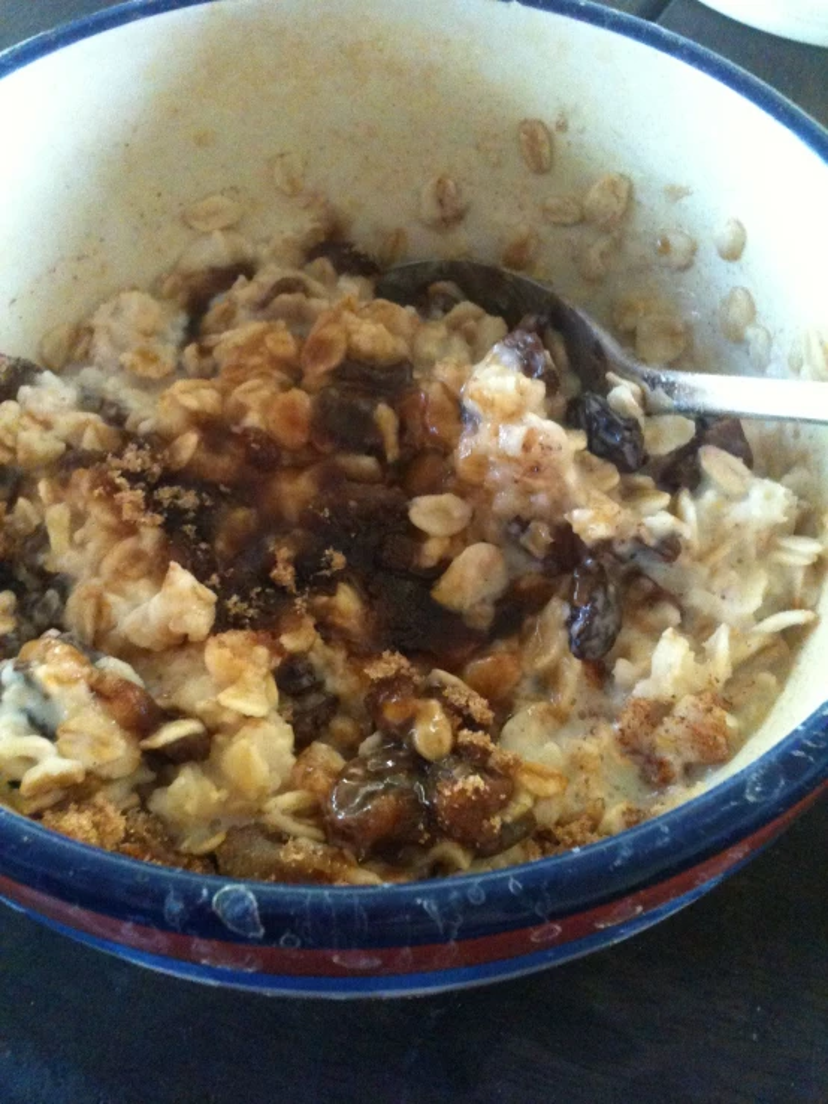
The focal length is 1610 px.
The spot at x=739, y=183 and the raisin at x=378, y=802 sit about 0.12 metres from each other.
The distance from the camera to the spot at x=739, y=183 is 0.27 metres.
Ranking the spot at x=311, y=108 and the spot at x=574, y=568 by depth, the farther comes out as the spot at x=311, y=108.
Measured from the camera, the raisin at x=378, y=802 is 0.23 metres away.
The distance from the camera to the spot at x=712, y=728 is 0.24 metres.
